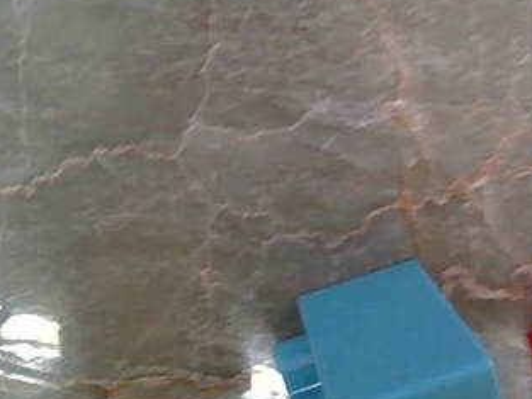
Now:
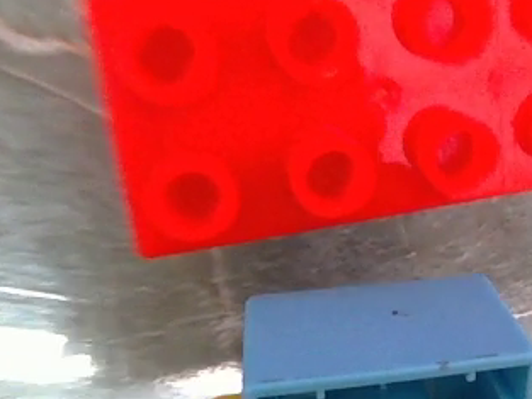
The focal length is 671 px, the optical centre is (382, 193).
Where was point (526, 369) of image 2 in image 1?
moved
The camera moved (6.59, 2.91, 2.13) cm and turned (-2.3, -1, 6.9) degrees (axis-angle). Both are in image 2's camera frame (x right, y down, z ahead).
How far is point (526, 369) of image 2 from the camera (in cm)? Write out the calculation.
Same point in image 1: it moved, so can't triangulate
Depth ≈ 7.6 cm
